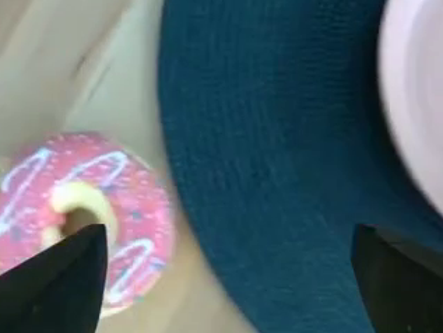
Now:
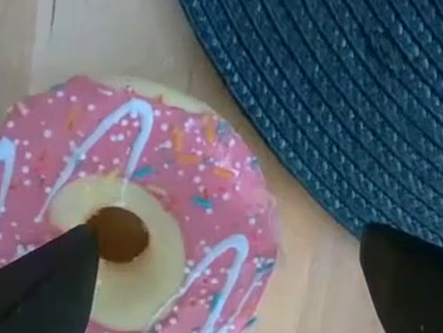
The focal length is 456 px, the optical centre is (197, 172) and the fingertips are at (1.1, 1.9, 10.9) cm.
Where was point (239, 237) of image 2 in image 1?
[148, 241]
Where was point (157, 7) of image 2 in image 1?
[147, 116]
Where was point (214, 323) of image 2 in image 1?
[118, 287]
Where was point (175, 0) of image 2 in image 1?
[158, 115]
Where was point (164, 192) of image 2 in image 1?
[116, 202]
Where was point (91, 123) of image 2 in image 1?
[93, 155]
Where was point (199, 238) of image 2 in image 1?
[127, 234]
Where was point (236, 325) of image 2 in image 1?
[130, 293]
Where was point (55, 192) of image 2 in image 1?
[59, 184]
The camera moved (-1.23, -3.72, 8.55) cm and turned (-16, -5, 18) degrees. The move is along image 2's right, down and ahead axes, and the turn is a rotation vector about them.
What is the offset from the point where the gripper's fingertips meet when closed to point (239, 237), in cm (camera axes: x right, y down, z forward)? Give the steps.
Match in image 1: (148, 241)
Lens distortion: small
Without the rotation = (148, 241) rotated by (16, 5, -18) degrees = (191, 120)
Disparity in y = 120 - 237 = -117 px
Pixels from centre = 120 - 172 = -52 px
Depth = (focal length * move down - pixels from centre * move ahead) / disparity = (456 * (-3.72) - (-52) * 8.55) / (-117) = (-1696.32 - (-444.6)) / (-117) = -1251.72 / (-117) = 10.7 cm
Right of the camera = (x - centre x) * depth / focal length = (239 - 197) * 10.7 / 456 = 1.0 cm
Down from the camera = (y - centre y) * depth / focal length = (237 - 172) * 10.7 / 456 = 1.5 cm
From the fingertips = (right, down, depth) - fingertips = (1.0, 1.5, 10.7) - (1.1, 1.9, 10.9) = (-0.1, -0.4, -0.2) cm
Would closing now pinch that exact spot? yes
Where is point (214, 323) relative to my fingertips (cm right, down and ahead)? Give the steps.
Match in image 1: (118, 287)
Lens distortion: small
Without the rotation = (118, 287) rotated by (16, 5, -18) degrees = (178, 171)
Disparity in y = 171 - 323 = -152 px
Pixels from centre = 171 - 172 = -1 px
Depth = (focal length * move down - pixels from centre * move ahead) / disparity = (456 * (-3.72) - (-1) * 8.55) / (-152) = (-1696.32 - (-8.55)) / (-152) = -1687.77 / (-152) = 11.1 cm
Right of the camera = (x - centre x) * depth / focal length = (214 - 197) * 11.1 / 456 = 0.4 cm
Down from the camera = (y - centre y) * depth / focal length = (323 - 172) * 11.1 / 456 = 3.7 cm
From the fingertips = (right, down, depth) - fingertips = (0.4, 3.7, 11.1) - (1.1, 1.9, 10.9) = (-0.7, 1.8, 0.2) cm
Would closing now pinch that exact spot? no
